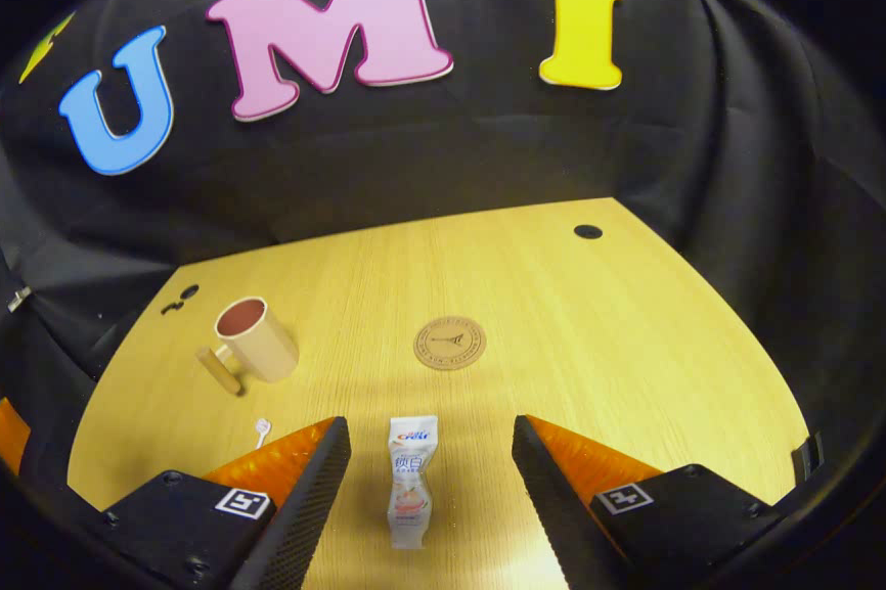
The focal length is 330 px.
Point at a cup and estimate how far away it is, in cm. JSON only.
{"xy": [257, 344], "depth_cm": 36.5}
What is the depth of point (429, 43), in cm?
37.5
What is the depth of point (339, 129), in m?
0.49
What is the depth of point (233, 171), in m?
0.52
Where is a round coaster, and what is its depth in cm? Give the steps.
Location: (448, 341)
Edge pixels: (414, 343), (485, 343)
Size in the image = 485 - 414 = 71 px
Physical size ~ 9.3 cm
Distance = focal length * physical size / size in the image = 330 * 9.3 / 71 = 43.2 cm
